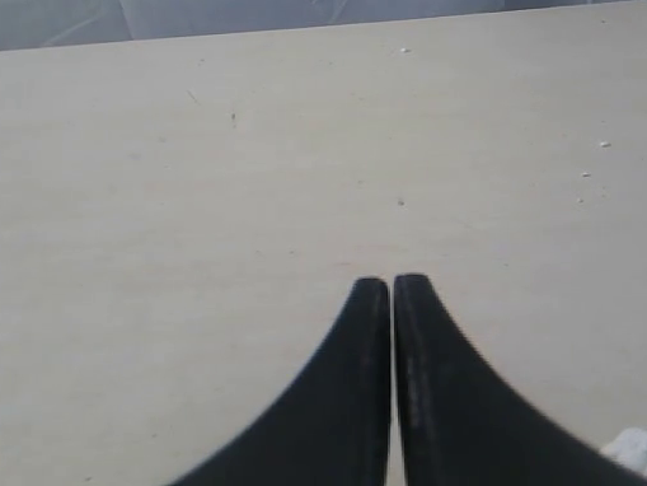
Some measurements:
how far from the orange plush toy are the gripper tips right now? not in frame
Find a white scrap. Give the pixel, then the depth in mm. (636,452), 259 millimeters
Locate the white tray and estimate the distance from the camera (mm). not in this picture
